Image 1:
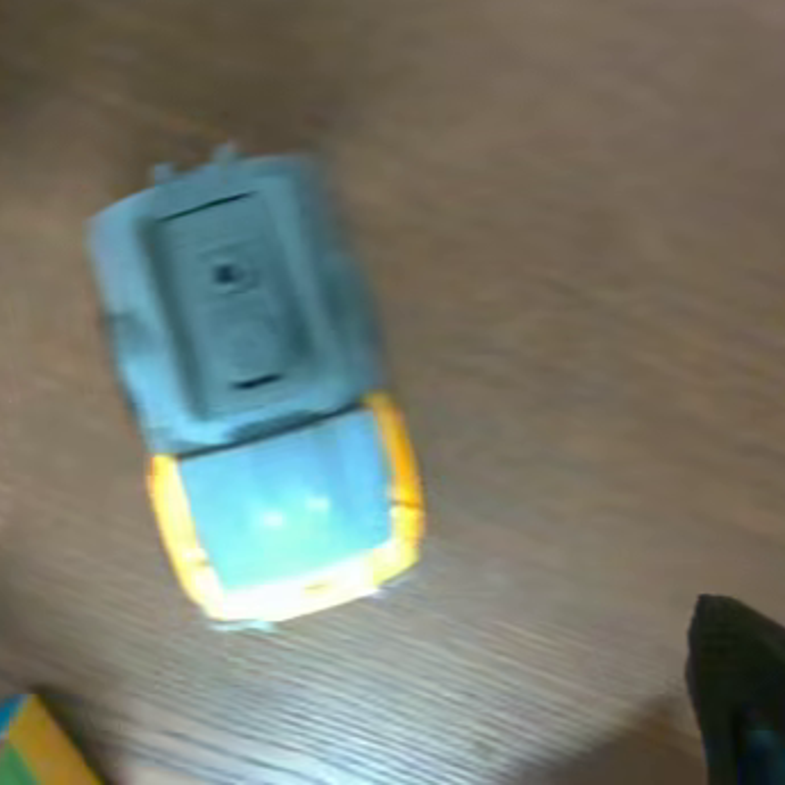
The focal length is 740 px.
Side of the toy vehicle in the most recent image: left.
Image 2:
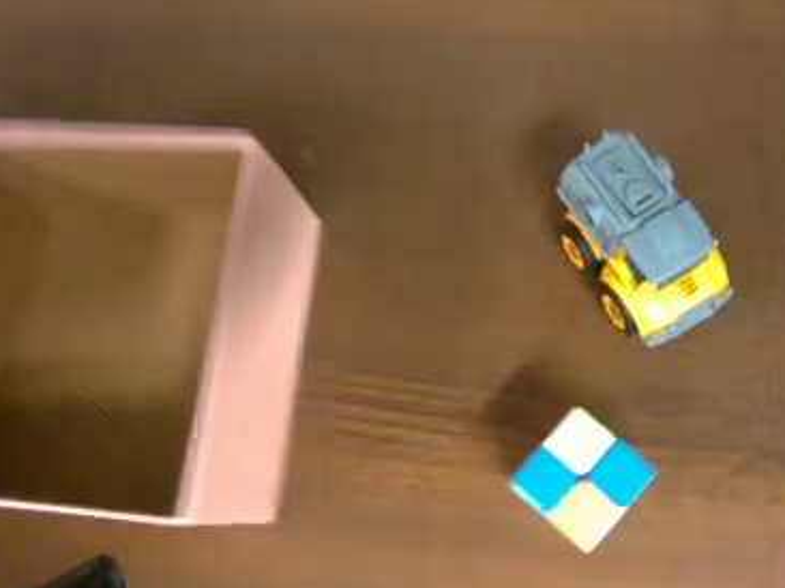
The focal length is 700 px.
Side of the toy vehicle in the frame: right.
